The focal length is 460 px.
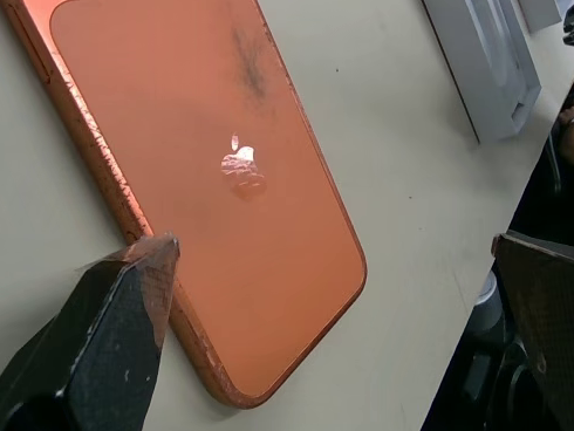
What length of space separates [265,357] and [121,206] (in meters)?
0.053

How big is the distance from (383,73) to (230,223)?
0.413ft

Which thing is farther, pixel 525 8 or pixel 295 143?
pixel 525 8

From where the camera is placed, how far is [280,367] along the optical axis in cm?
12.4

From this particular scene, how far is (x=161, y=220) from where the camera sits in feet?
0.346

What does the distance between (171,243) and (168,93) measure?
4.4 centimetres

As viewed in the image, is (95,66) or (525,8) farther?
(525,8)

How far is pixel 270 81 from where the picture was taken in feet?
0.459

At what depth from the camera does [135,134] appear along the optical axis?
10.5 cm

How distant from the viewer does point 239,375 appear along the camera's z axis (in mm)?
115

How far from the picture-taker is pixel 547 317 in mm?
81

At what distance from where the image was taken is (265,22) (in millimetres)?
143

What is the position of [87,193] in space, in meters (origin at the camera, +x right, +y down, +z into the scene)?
(-0.044, -0.005, 0.102)

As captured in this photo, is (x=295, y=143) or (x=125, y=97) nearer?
(x=125, y=97)

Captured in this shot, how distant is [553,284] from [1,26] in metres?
0.117

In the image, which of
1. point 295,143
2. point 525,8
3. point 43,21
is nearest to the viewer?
point 43,21

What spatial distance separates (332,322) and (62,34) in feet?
0.343

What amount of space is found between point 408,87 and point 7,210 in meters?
0.185

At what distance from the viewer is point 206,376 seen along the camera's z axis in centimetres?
11.2

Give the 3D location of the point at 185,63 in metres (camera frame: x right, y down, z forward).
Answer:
(-0.026, -0.039, 0.119)

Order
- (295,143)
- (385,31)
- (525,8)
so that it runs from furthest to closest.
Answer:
(525,8) → (385,31) → (295,143)

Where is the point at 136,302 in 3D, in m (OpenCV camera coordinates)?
(-0.024, 0.014, 0.075)

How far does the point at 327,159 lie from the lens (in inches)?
6.59
